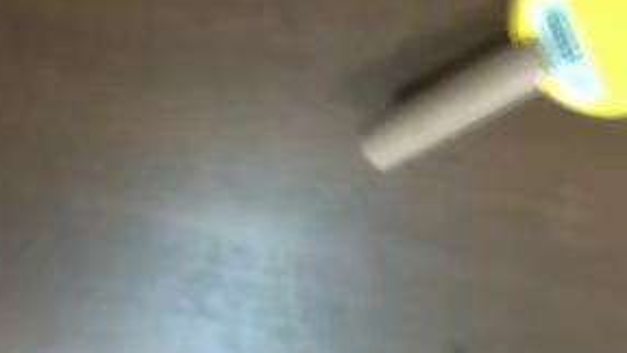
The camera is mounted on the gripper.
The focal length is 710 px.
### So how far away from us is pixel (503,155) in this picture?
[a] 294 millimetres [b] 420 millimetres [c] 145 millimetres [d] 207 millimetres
[d]

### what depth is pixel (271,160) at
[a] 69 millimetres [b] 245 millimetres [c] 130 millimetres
[b]

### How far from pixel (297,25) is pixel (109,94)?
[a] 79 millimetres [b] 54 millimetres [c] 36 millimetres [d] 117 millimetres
[a]

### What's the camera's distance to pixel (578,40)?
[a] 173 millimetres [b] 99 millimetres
[a]

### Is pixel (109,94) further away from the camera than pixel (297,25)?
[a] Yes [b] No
[a]

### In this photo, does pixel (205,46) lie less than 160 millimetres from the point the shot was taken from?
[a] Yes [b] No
[b]

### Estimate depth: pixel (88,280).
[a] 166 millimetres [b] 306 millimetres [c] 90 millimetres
[b]

